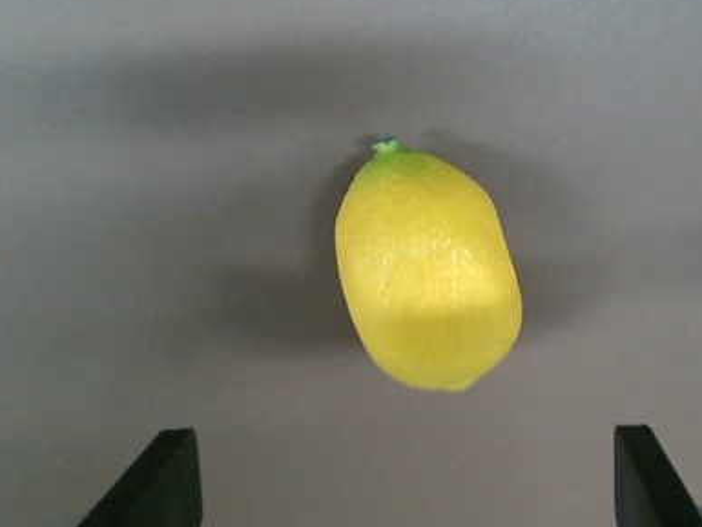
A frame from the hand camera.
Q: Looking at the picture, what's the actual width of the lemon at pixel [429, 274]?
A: Probably around 0.058 m.
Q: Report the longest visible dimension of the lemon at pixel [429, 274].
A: That's around 0.094 m.
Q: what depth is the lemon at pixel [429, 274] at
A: About 0.223 m.
